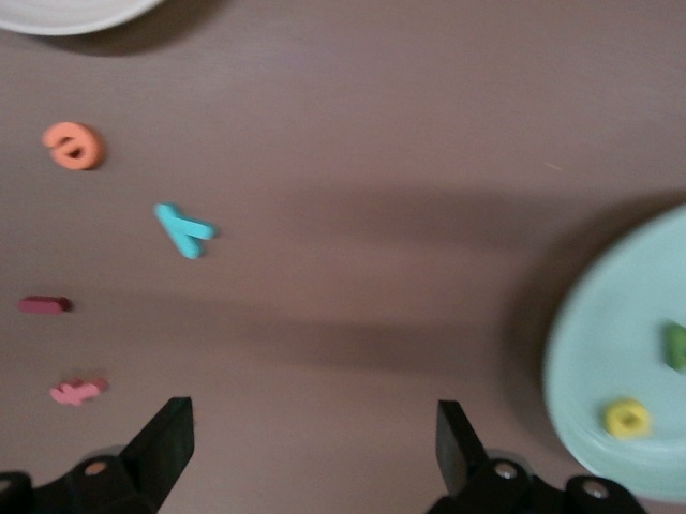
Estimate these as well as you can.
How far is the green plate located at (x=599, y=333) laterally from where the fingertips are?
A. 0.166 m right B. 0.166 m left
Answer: A
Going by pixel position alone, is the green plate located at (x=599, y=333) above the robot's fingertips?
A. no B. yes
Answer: B
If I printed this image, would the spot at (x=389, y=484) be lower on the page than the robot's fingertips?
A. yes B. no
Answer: A
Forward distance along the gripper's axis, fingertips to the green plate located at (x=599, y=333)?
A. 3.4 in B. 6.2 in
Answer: A
